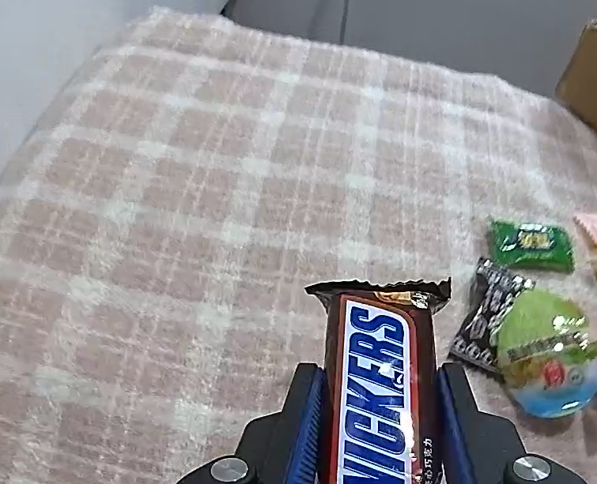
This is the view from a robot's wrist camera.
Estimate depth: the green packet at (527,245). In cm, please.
20.4cm
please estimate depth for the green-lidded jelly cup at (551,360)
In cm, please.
15.4cm
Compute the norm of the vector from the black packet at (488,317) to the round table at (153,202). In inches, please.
5.7in
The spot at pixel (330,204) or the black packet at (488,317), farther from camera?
The spot at pixel (330,204)
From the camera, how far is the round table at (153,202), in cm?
19.9cm
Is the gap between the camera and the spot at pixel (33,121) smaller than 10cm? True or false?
False
